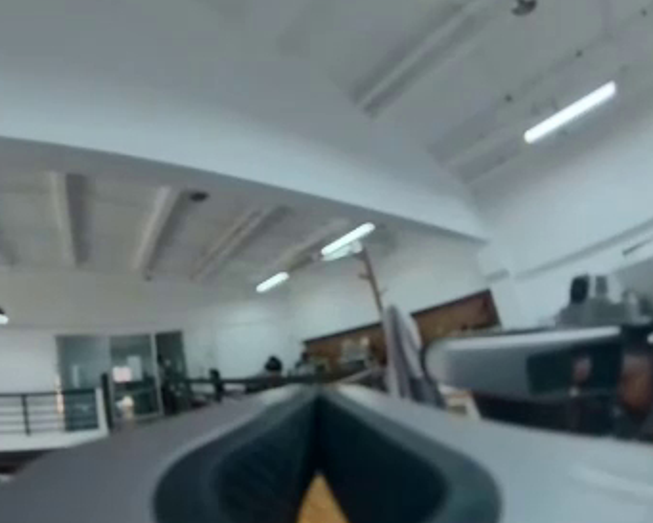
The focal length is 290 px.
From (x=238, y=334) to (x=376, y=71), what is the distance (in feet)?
19.799

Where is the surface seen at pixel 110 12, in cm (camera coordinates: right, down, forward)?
(-133.7, -154.7, 115.9)

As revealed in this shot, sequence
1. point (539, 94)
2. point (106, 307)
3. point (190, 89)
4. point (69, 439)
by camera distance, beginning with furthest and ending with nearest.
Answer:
point (106, 307) > point (69, 439) > point (539, 94) > point (190, 89)

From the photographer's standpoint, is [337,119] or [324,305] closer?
[337,119]

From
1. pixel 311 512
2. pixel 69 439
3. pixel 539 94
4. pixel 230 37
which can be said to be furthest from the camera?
pixel 69 439

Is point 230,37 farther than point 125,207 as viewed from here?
No

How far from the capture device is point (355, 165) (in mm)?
2269

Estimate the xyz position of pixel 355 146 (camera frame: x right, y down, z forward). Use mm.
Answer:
(256, -999, 2393)

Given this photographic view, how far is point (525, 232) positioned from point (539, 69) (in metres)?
2.420

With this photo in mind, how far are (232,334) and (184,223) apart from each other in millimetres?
3205

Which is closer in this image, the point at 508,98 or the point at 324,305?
the point at 508,98

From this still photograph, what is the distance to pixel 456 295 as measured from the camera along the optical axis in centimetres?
486.7

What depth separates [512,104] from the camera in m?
3.059

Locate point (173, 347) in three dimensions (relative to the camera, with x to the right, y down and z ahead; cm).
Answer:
(-351.6, 202.9, 606.1)

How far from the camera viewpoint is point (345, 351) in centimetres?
598.8

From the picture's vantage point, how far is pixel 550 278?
151.77 inches

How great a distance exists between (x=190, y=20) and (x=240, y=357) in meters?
6.293

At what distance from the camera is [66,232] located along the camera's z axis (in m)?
3.531

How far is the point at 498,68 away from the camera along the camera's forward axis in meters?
2.602

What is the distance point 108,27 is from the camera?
1.130 metres

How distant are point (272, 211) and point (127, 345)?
4.958 meters

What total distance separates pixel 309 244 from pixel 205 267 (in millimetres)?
2148

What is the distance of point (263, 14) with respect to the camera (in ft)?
6.082
